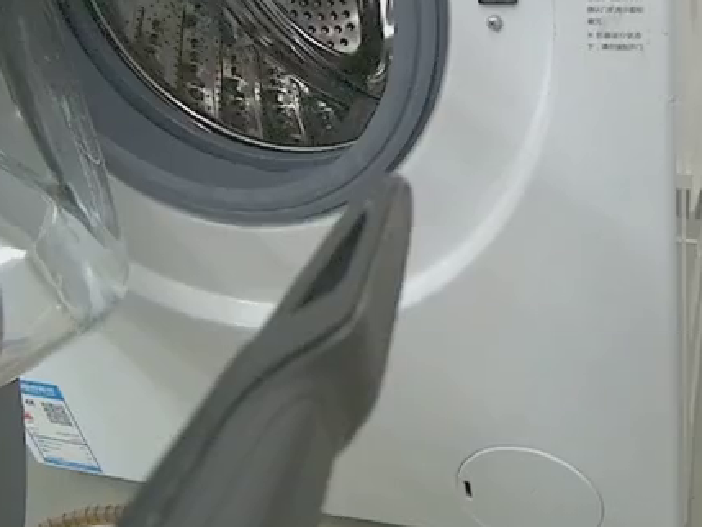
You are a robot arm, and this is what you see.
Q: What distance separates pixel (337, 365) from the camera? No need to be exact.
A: 9 centimetres, roughly.
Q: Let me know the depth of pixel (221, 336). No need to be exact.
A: Looks like 65 centimetres.
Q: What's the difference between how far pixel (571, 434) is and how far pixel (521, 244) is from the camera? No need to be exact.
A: I'd say 8 centimetres.
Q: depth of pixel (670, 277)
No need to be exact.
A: Somewhere near 45 centimetres.
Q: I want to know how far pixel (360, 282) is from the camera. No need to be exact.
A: Looks like 10 centimetres.
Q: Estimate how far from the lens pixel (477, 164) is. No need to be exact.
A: Around 49 centimetres.
